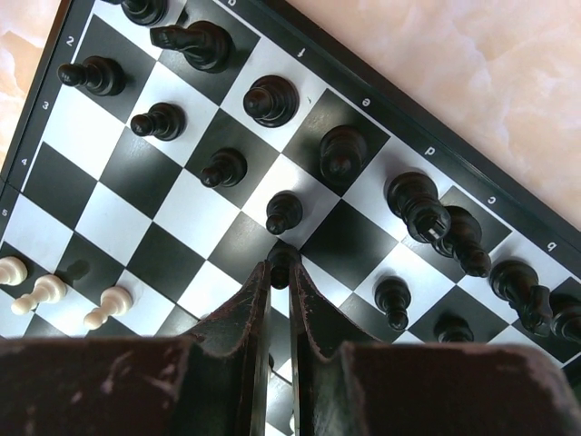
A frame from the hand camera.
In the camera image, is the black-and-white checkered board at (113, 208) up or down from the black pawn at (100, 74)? Down.
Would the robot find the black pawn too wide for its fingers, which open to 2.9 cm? No.
